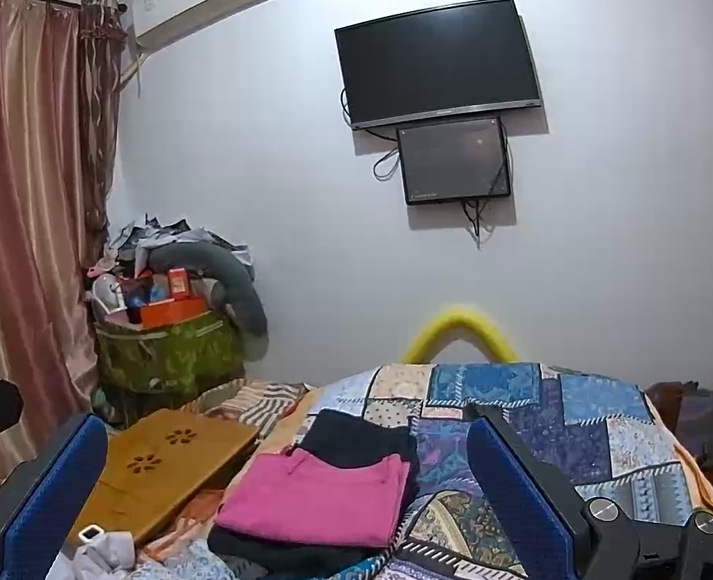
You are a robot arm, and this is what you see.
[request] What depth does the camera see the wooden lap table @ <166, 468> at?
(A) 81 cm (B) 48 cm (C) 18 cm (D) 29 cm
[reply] (A) 81 cm
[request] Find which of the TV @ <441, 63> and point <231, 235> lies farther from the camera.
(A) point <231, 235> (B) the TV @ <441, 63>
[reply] (A) point <231, 235>
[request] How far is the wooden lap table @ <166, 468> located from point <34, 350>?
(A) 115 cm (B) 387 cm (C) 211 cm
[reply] (A) 115 cm
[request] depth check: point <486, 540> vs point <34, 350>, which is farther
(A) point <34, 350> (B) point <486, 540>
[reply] (A) point <34, 350>
